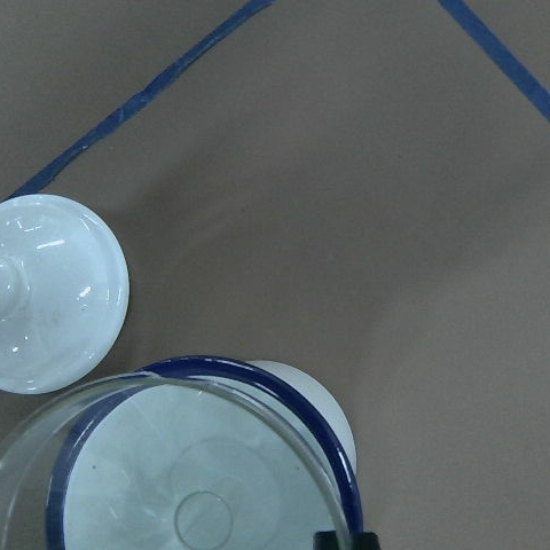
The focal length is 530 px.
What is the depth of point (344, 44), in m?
0.293
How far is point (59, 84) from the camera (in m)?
0.316
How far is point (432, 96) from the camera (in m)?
0.283
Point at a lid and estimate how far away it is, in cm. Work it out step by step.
Position in the image: (37, 289)
Edge pixels: (34, 195), (34, 392)
Size in the image = 392 - 195 = 197 px
Real size ≈ 10.5 cm
Depth = focal length * real size / size in the image = 530 * 10.5 / 197 = 28.2 cm
